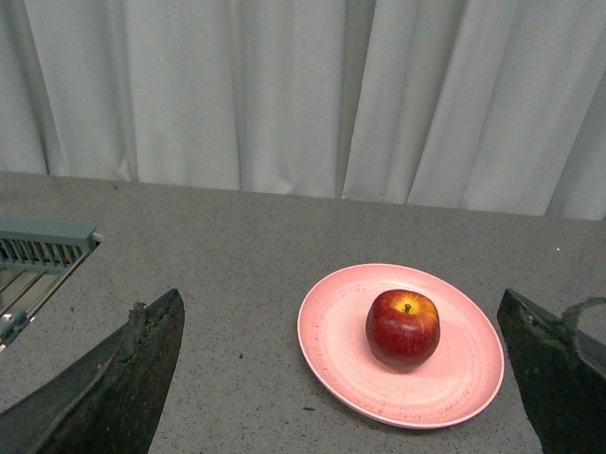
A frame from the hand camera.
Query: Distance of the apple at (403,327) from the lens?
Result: 37.2 centimeters.
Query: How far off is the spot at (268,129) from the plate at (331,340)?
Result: 40.7 centimeters.
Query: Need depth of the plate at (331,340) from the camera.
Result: 43.5 centimeters.
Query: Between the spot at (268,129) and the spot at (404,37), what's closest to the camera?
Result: The spot at (404,37).
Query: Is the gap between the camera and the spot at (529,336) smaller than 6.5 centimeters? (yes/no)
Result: No.
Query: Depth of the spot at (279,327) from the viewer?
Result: 45.7 centimeters.
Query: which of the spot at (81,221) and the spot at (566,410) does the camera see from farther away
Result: The spot at (81,221).
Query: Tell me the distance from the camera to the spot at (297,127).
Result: 66.9 centimeters.
